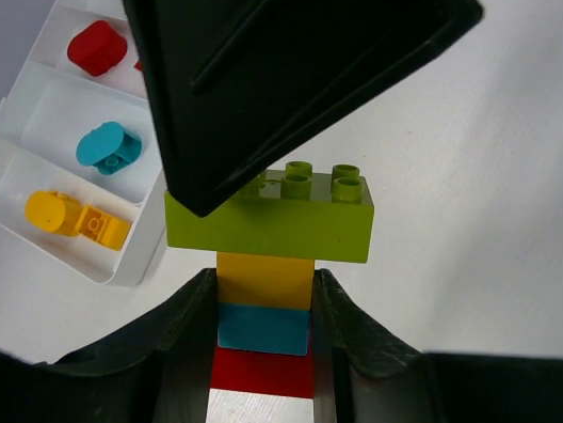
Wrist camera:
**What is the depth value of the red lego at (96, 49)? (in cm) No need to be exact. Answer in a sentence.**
The camera is 47 cm from the red lego at (96, 49).

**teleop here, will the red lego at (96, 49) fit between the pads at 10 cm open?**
yes

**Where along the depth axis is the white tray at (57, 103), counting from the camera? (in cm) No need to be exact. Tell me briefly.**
Around 52 cm.

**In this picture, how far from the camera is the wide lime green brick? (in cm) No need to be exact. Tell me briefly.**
12 cm from the camera.

